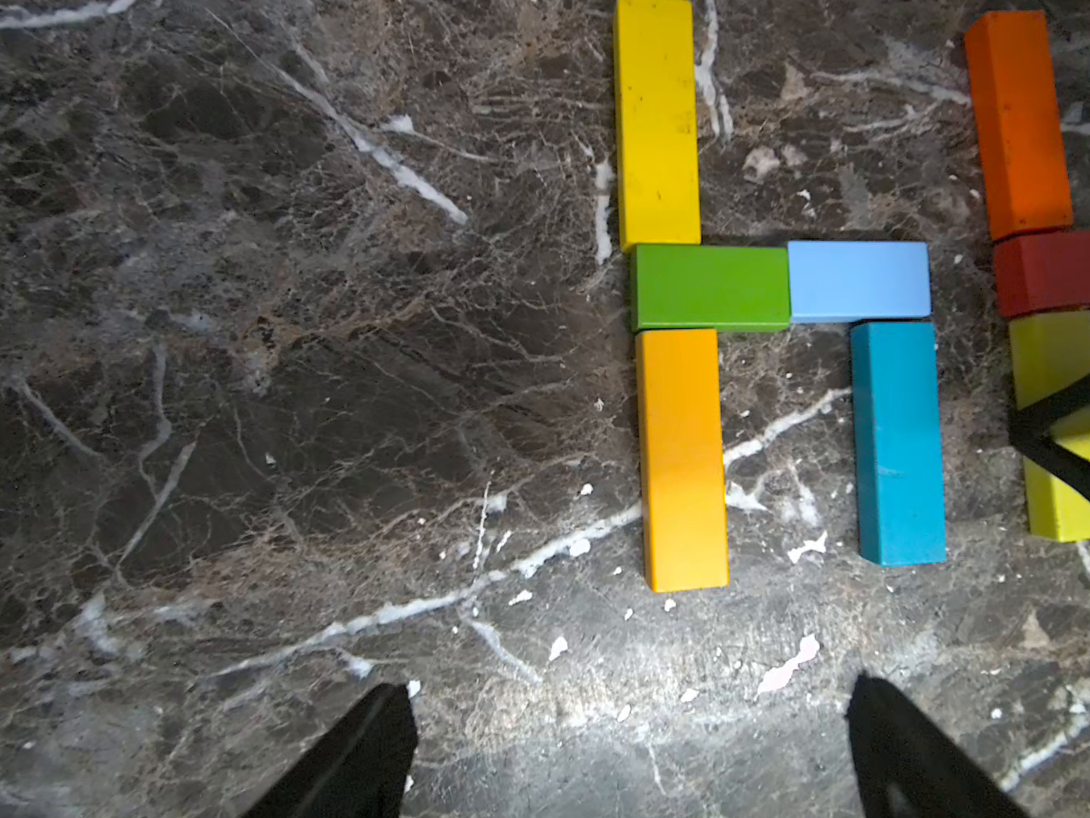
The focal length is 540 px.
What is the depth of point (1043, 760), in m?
0.233
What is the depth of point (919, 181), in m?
0.239
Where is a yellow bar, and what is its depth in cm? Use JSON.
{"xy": [658, 122], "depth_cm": 20.7}
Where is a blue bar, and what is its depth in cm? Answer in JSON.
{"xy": [897, 442], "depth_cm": 21.5}
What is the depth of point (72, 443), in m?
0.187
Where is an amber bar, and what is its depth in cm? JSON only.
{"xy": [683, 462], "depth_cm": 20.2}
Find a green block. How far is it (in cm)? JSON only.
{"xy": [711, 289], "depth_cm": 20.6}
